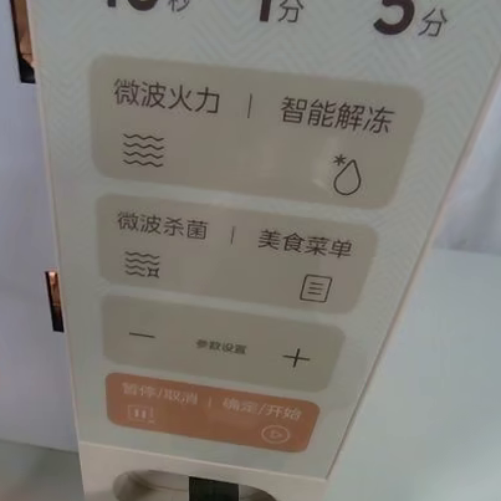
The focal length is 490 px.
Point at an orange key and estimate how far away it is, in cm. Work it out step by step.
Location: (210, 414)
Endpoints: (105, 397), (313, 429)
Size in pixels = sqrt((313 - 105)^2 + (429 - 397)^2) = 210 px
Actual size: about 5.9 cm
Depth = focal length * actual size / size in pixels = 490 * 5.9 / 210 = 13.8 cm
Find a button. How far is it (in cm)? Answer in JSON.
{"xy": [163, 492], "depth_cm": 17.4}
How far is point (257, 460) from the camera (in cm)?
14.6
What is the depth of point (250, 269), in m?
0.106
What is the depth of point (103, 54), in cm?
8.5
